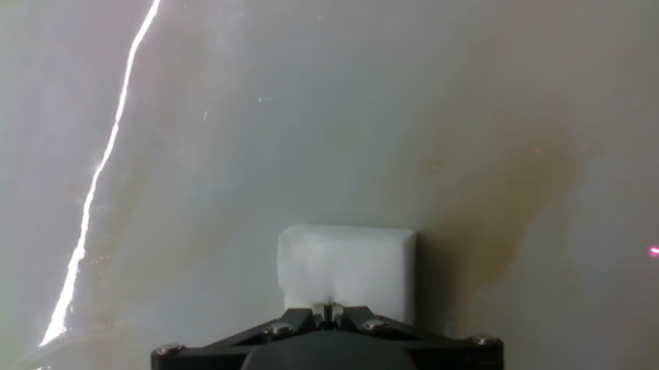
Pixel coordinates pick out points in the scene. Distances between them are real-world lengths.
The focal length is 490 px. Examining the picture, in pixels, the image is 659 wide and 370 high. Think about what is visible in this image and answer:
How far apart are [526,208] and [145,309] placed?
0.765 feet

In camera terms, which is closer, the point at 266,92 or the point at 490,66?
the point at 490,66

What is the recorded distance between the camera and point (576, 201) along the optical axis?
234 millimetres

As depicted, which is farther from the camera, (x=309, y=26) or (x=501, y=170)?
(x=309, y=26)

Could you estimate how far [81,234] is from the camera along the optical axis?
327 mm

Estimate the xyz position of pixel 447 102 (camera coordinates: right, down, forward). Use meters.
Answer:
(0.060, -0.042, 0.250)

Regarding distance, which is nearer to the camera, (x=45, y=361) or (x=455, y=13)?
(x=455, y=13)

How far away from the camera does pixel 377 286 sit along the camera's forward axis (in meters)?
0.236

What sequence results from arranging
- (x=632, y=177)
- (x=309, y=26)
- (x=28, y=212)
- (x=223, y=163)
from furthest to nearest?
(x=28, y=212), (x=223, y=163), (x=309, y=26), (x=632, y=177)

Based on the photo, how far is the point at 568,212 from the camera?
9.25 inches

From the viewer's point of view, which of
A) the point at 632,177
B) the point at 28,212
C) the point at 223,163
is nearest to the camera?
the point at 632,177

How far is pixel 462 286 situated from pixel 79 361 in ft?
0.837

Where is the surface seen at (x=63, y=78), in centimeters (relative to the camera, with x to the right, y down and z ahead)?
(-17.3, -6.9, 32.6)

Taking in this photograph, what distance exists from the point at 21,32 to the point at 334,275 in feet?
0.888

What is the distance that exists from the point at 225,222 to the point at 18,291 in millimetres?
171

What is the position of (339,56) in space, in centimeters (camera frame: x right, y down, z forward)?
(0.6, -6.9, 26.6)

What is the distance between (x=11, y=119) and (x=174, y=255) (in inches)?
6.06

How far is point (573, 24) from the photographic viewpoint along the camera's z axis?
0.754ft

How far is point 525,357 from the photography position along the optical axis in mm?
245

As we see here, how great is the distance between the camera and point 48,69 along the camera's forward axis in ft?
1.079

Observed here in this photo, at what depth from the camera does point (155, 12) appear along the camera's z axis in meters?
0.301

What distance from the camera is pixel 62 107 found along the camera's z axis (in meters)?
0.327
